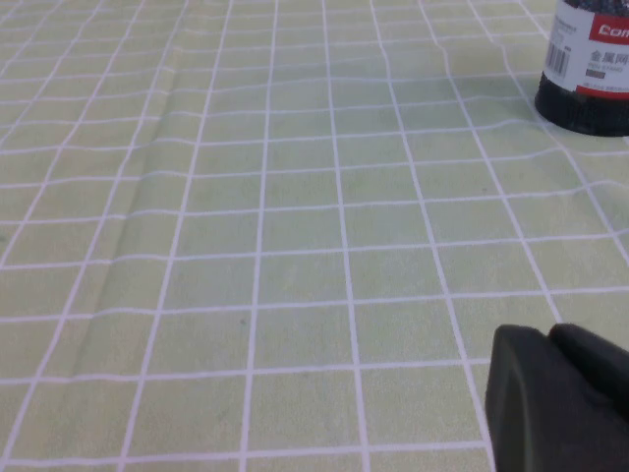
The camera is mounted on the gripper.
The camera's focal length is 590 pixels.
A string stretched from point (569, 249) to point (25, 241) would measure 303 mm.
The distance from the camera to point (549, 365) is 93 mm.
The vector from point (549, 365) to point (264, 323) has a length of 206 mm.
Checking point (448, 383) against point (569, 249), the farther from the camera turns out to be point (569, 249).
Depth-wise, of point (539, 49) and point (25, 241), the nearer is point (25, 241).
